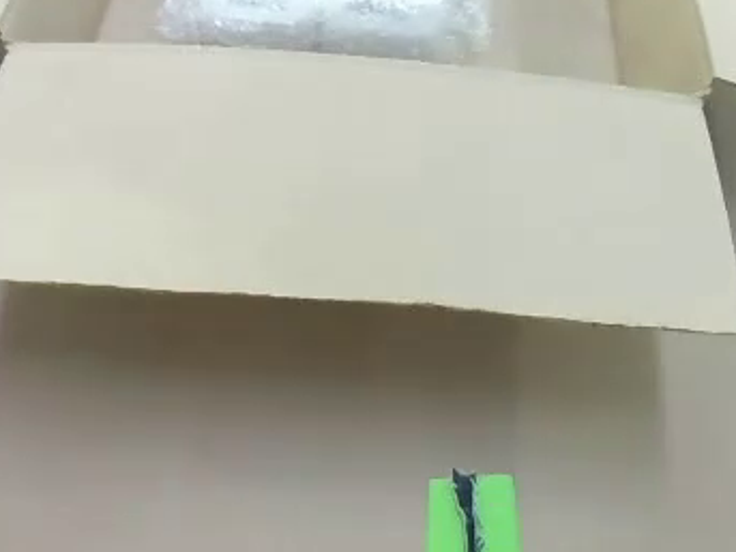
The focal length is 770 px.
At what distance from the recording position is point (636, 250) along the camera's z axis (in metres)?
0.315

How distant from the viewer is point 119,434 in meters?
0.366

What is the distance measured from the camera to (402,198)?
1.044 feet

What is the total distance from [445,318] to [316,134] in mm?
131

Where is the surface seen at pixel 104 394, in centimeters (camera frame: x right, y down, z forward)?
(-13.5, 5.8, 37.5)

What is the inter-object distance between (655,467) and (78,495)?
297 mm

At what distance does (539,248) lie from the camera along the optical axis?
1.023ft

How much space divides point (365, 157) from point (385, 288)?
0.063m

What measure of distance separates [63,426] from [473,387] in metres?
0.211

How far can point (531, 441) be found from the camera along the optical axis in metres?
0.383

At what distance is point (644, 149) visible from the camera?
343 millimetres

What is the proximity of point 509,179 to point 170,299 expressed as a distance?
188 millimetres

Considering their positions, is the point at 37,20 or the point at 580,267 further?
the point at 37,20

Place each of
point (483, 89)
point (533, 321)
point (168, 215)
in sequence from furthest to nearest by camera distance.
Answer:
point (533, 321) > point (483, 89) > point (168, 215)

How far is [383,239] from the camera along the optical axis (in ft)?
1.012

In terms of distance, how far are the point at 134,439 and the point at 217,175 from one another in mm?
142

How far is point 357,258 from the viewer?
0.995 ft

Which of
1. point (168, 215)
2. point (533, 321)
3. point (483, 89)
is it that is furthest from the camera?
point (533, 321)

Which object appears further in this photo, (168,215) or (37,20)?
(37,20)

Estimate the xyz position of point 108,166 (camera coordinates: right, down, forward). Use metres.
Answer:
(-0.110, -0.047, 0.314)

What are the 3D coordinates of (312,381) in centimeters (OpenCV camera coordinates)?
(-2.9, 5.3, 38.8)

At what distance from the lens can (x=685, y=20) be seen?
0.394 metres

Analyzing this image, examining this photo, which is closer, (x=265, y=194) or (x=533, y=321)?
(x=265, y=194)
